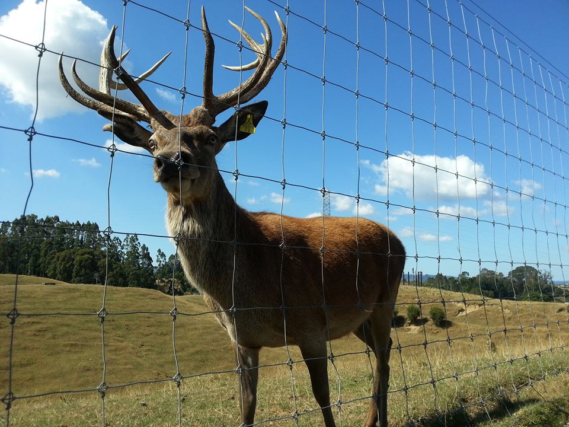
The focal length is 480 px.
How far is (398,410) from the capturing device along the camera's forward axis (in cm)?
523

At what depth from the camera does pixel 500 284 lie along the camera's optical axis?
5.74 m

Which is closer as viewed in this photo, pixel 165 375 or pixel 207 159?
pixel 207 159

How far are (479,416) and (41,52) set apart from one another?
4.90 metres

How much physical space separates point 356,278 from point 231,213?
4.72 ft

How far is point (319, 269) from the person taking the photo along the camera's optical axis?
4.53 meters

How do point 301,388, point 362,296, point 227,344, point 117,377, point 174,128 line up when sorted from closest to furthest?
point 174,128
point 362,296
point 301,388
point 117,377
point 227,344

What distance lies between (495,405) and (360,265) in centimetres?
206

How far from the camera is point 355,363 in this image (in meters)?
10.9

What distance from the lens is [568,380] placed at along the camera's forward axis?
5.59 m

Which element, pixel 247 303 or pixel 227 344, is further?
pixel 227 344

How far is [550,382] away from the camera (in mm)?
5613

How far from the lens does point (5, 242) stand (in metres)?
2.36

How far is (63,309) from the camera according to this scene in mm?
12625

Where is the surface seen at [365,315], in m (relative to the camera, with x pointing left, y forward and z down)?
(-0.85, 5.08, 1.07)

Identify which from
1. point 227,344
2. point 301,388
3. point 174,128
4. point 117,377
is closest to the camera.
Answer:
point 174,128

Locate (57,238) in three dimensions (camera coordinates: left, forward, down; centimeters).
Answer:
(123, 263, 14)

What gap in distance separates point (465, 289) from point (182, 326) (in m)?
16.2

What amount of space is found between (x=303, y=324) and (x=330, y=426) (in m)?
0.89

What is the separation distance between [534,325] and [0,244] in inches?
209

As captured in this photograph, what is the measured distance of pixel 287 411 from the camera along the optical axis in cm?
559

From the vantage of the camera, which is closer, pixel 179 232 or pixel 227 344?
pixel 179 232

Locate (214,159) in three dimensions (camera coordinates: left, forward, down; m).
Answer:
(0.57, 3.94, -0.44)
